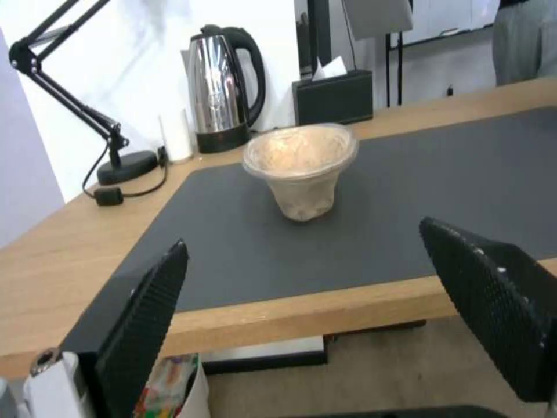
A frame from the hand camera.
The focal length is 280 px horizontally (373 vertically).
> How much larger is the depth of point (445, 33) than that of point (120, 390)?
The depth of point (445, 33) exceeds that of point (120, 390) by 94.0 inches.
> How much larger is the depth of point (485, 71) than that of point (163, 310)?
The depth of point (485, 71) exceeds that of point (163, 310) by 98.9 inches.
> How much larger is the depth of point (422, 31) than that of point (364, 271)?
The depth of point (422, 31) exceeds that of point (364, 271) by 88.2 inches.
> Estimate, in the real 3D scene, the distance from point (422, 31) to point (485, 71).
The straight-line distance between point (422, 31) and point (485, 71) is 27.6 inches.
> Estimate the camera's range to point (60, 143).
From the viewpoint of this photo, point (60, 143) is 35.6 inches away.
